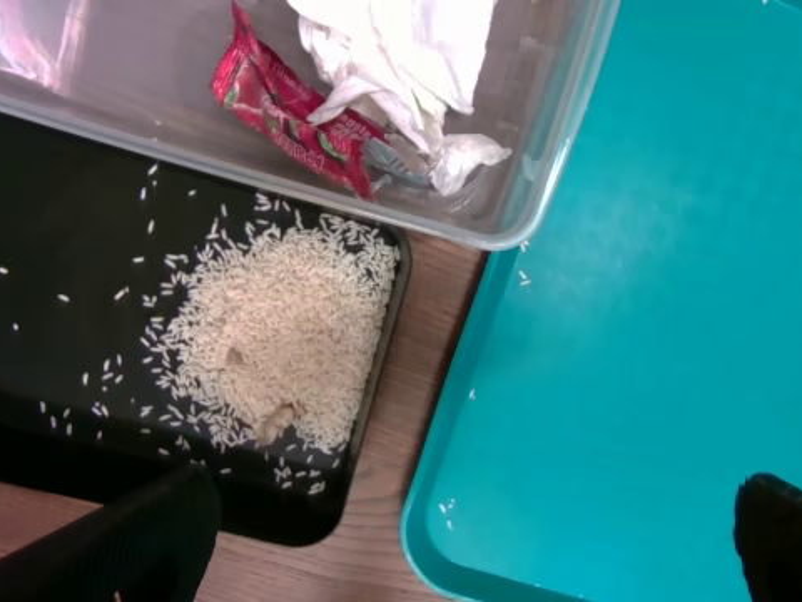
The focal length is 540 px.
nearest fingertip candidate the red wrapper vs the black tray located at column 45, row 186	The red wrapper
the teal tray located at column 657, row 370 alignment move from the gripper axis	Right 10.8 cm, then down 11.2 cm
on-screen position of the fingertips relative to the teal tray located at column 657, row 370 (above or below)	Below
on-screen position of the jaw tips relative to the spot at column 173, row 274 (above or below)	Below
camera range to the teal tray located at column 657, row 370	33.5 cm
